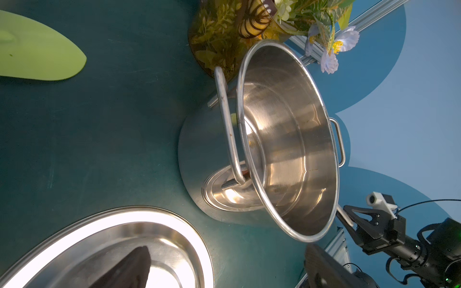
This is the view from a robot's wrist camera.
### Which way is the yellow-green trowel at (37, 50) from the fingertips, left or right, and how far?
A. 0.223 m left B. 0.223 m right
A

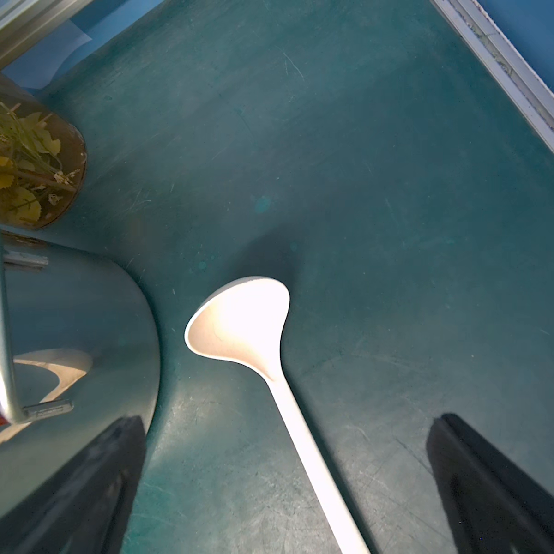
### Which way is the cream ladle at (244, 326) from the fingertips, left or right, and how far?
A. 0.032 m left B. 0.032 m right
A

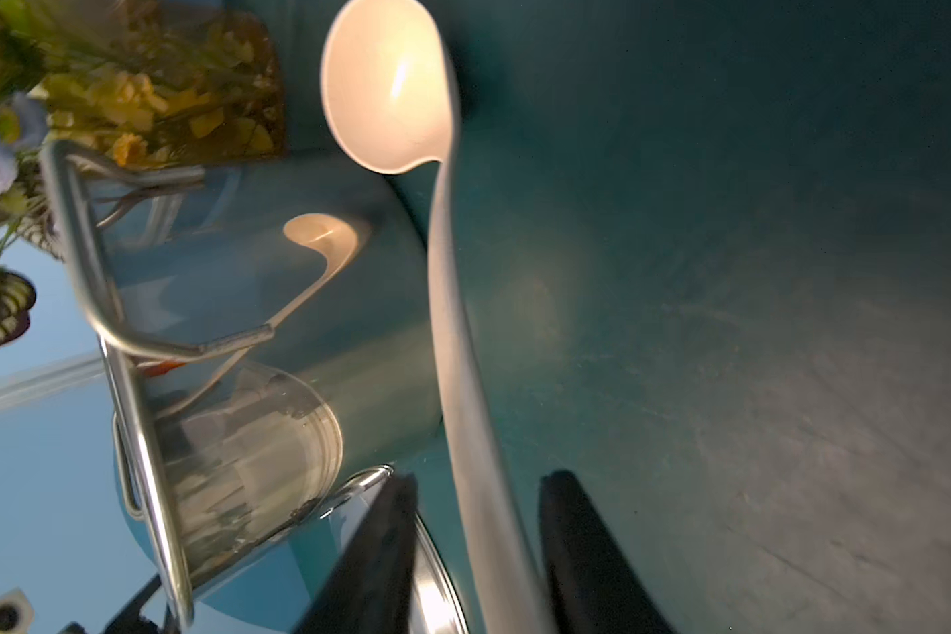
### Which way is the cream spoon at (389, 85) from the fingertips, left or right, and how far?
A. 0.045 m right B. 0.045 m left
B

